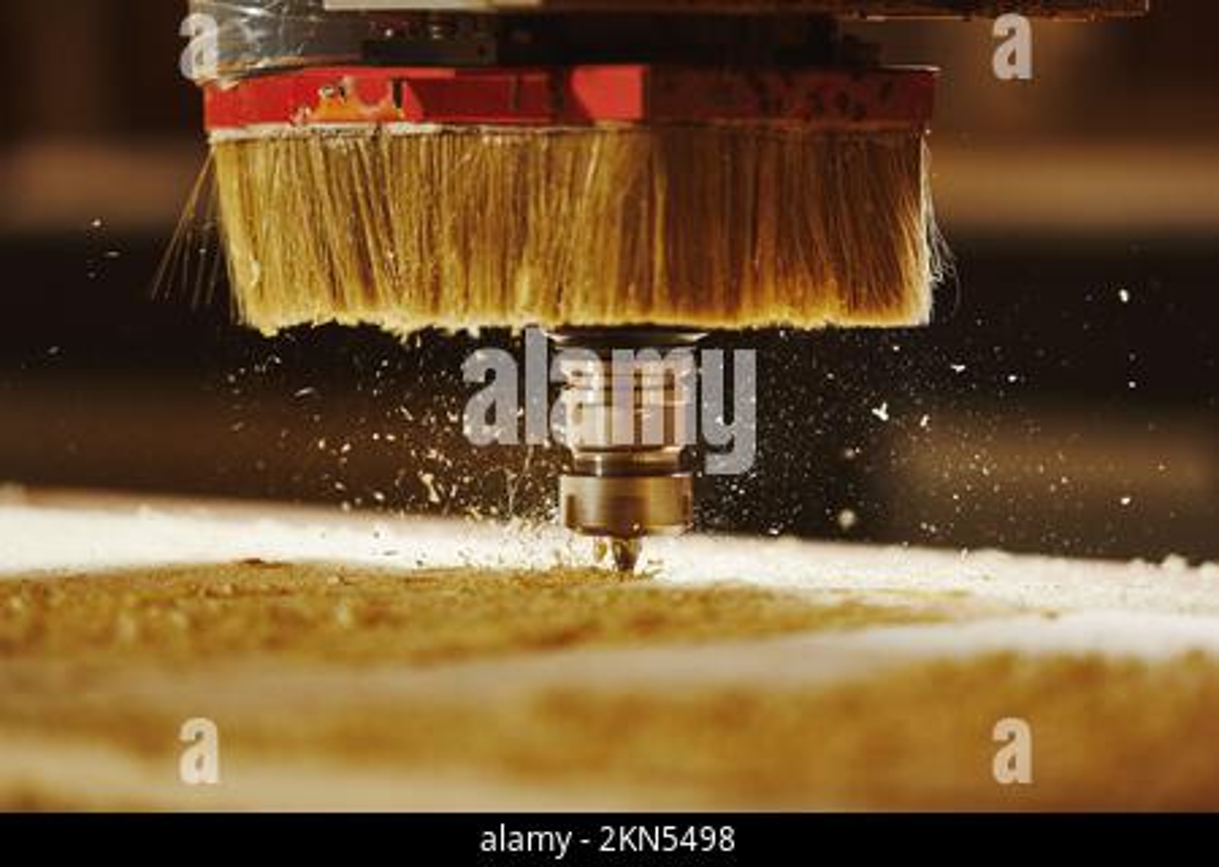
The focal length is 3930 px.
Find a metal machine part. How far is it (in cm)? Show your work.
Location: (629, 434)
Endpoints: (627, 570), (629, 331)
Apparent size = sqrt((629 - 627)^2 + (570 - 331)^2) = 239 px
Physical size: about 9.3 cm
Depth = focal length * physical size / apparent size = 3930 * 9.3 / 239 = 152.9 cm
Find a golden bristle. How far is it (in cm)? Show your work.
Location: (578, 228)
Endpoints: (226, 223), (930, 228)
Apparent size = sqrt((930 - 226)^2 + (228 - 223)^2) = 704 px
Physical size: about 27.6 cm
Depth = focal length * physical size / apparent size = 3930 * 27.6 / 704 = 154.1 cm
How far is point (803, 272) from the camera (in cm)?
154.4
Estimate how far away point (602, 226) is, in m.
1.516
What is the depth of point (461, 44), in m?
1.527
